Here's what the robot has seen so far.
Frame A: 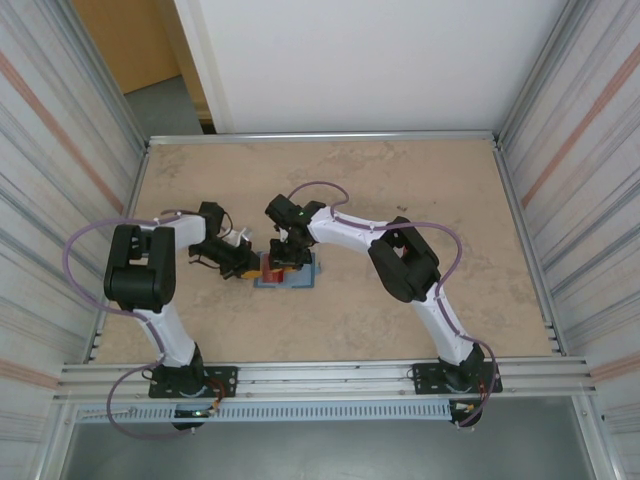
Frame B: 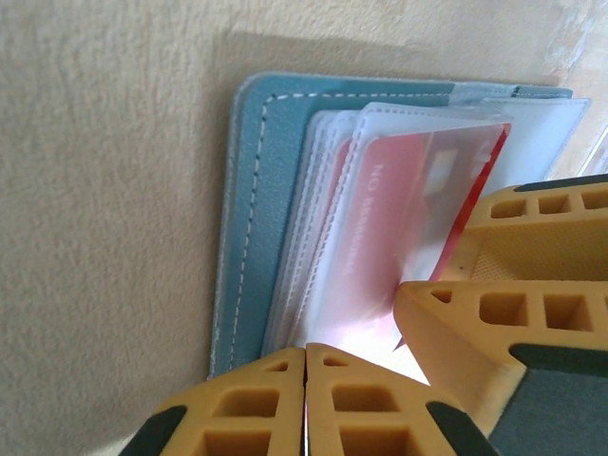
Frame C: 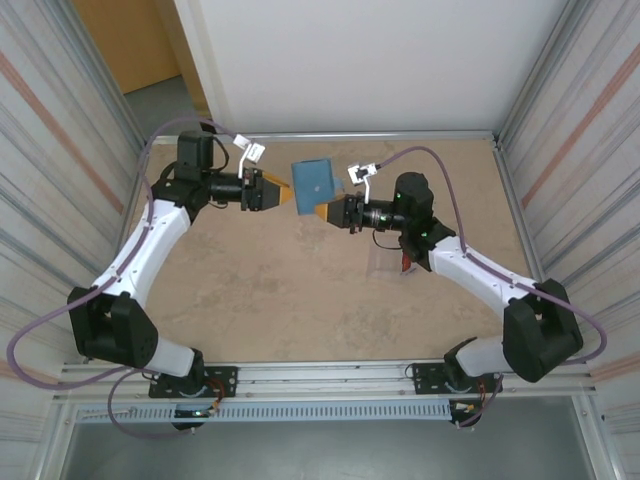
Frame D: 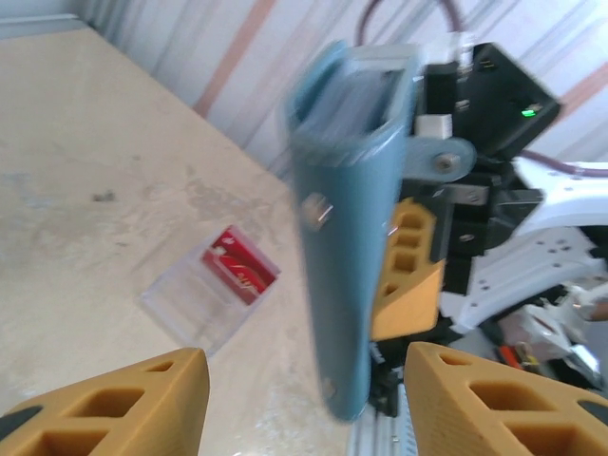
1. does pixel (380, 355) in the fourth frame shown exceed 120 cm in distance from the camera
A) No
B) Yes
A
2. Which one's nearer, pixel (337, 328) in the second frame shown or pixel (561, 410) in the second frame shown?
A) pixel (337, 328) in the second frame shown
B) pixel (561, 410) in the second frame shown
B
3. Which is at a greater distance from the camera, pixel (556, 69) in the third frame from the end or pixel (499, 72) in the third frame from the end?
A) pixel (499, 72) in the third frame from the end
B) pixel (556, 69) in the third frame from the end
B
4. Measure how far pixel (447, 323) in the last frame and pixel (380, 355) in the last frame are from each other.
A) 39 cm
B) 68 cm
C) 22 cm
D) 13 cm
D
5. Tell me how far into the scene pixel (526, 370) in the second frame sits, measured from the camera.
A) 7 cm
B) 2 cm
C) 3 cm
A
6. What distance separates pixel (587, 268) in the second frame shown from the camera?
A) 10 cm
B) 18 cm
A
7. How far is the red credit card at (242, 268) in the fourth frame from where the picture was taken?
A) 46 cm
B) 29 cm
A
